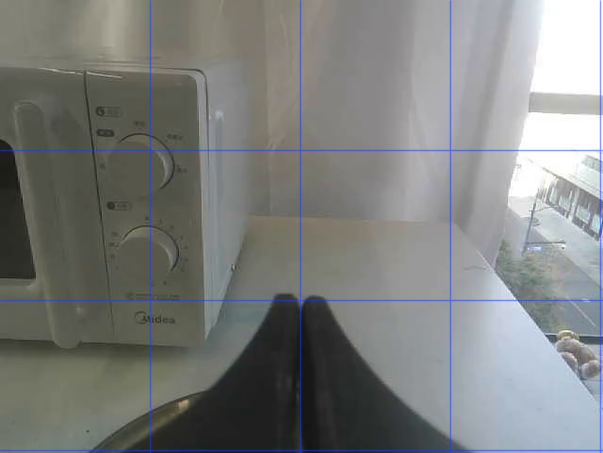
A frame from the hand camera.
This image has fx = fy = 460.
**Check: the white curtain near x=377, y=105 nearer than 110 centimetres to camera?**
Yes.

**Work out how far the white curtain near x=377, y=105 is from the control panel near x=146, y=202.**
40.8 centimetres.

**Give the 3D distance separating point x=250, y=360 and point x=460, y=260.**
52.6 centimetres.

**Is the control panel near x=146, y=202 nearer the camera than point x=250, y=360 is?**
No.

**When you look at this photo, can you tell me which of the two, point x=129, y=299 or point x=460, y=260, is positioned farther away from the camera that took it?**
Point x=460, y=260.

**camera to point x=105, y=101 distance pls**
31.5 centimetres.

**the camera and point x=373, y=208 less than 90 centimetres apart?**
Yes.

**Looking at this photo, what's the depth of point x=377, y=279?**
52.2 centimetres.

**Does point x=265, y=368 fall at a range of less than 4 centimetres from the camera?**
No.

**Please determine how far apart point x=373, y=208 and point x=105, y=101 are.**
47.2 centimetres.

